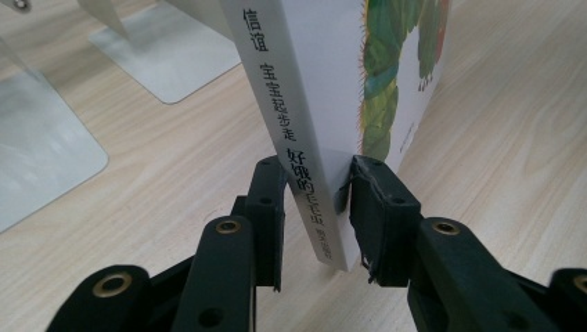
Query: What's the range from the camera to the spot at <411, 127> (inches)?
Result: 7.4 in
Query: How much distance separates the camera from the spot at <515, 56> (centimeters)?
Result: 24.8 cm
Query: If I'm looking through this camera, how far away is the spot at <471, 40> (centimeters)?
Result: 26.0 cm
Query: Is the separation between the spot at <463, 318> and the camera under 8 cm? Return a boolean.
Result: true
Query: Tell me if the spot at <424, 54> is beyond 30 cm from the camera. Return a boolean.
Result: false
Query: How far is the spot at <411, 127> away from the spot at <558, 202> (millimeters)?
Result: 93 mm
